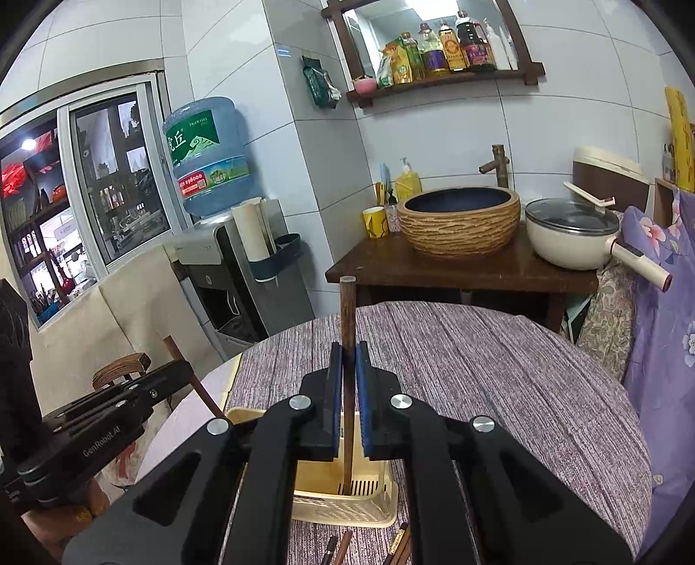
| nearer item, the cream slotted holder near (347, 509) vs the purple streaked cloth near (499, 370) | The cream slotted holder |
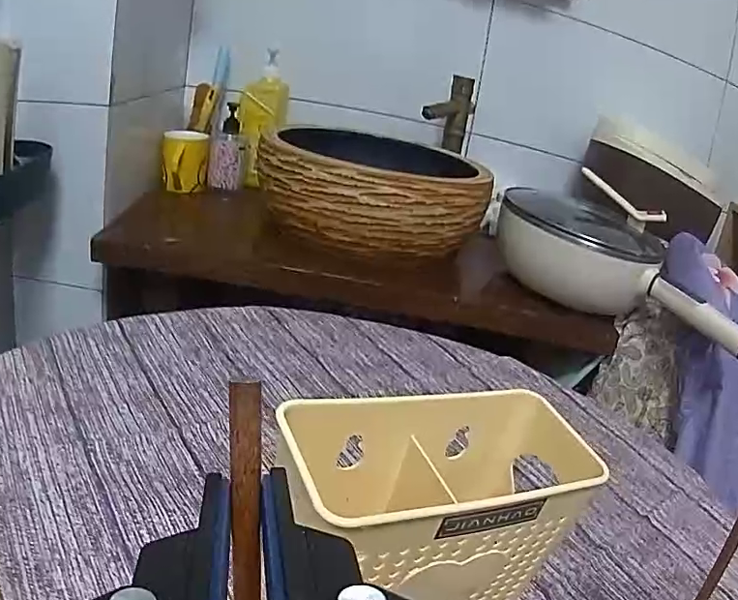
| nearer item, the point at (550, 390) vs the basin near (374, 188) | The point at (550, 390) |
